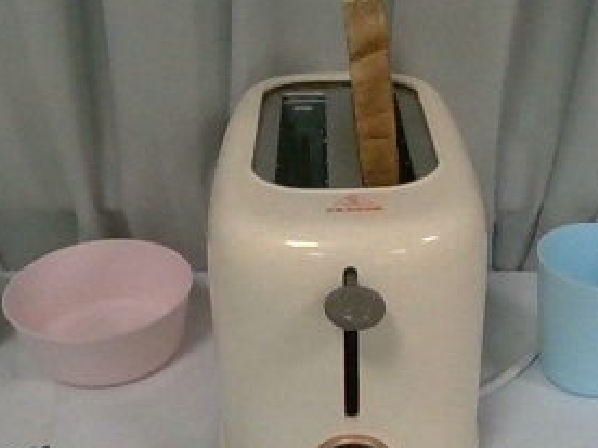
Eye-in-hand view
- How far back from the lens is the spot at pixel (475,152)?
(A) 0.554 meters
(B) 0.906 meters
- A
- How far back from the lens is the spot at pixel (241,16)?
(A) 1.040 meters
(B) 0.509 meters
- B
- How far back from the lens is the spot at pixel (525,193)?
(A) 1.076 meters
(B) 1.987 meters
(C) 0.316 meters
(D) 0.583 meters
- D
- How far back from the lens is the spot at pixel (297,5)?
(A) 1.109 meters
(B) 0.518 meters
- B
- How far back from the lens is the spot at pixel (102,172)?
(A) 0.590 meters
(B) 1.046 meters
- A
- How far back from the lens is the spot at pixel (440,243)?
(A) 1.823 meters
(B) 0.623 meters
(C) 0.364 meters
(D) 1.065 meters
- C
